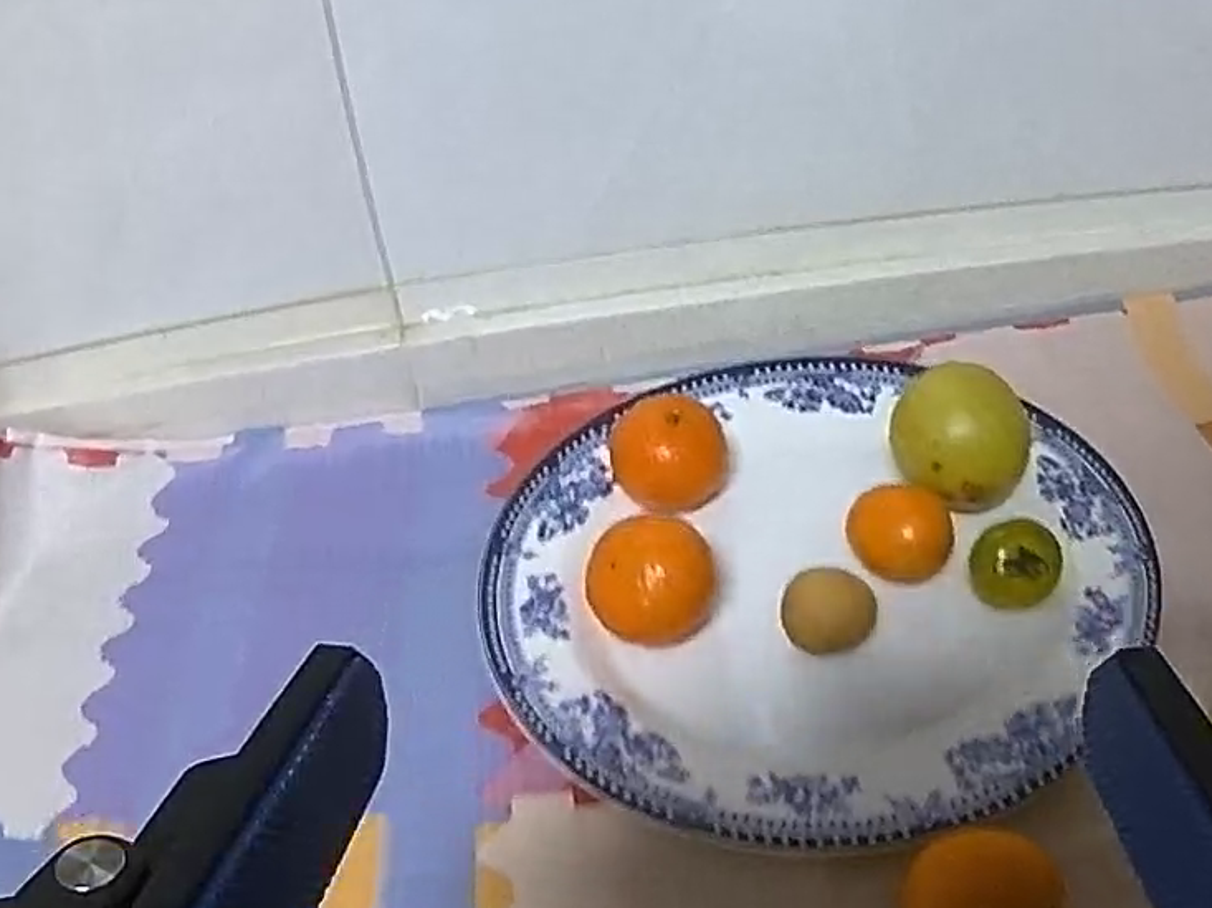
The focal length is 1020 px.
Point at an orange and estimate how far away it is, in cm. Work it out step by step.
Pixel: (648, 579)
Edge pixels: (584, 580), (715, 580)
Size in the image = 715 − 584 = 131 px
Real size ≈ 3.9 cm
Depth = focal length × real size ÷ size in the image = 1020 × 3.9 ÷ 131 = 30.4 cm
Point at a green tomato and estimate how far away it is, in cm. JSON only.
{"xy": [1016, 558], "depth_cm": 29.5}
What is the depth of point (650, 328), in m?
0.407
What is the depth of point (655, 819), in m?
0.243
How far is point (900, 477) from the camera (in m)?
0.363
